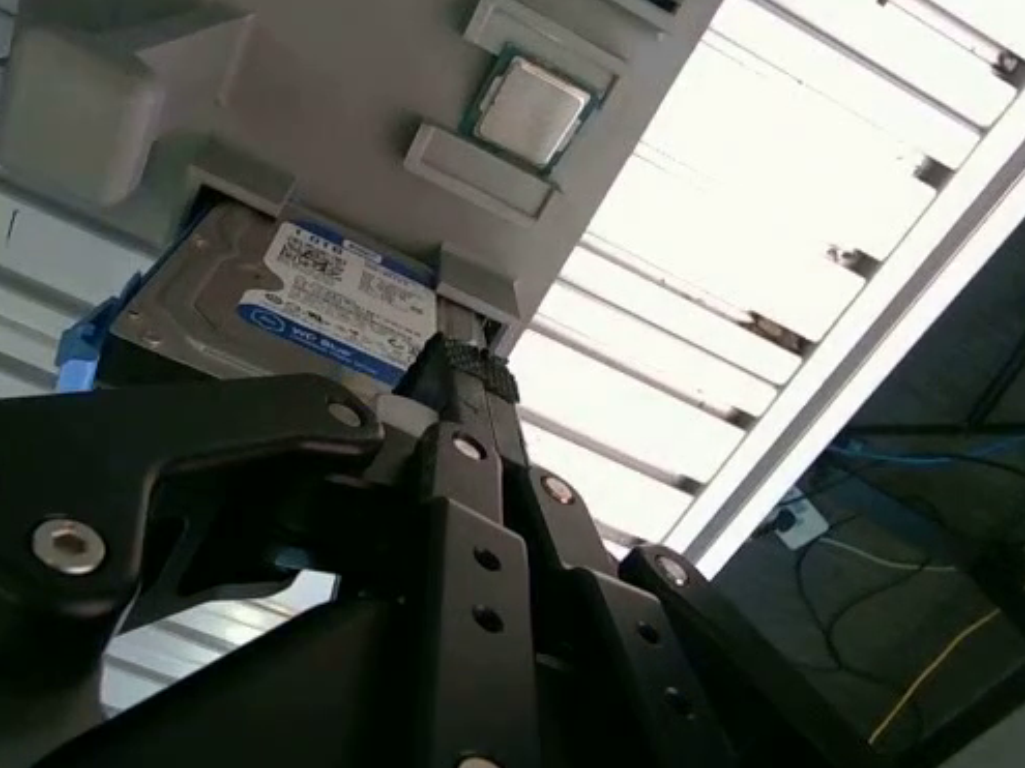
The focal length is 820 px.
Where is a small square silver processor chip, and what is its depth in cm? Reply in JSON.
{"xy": [529, 112], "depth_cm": 28.6}
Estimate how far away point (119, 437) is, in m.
0.090
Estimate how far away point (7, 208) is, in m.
0.326
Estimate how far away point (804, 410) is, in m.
0.363
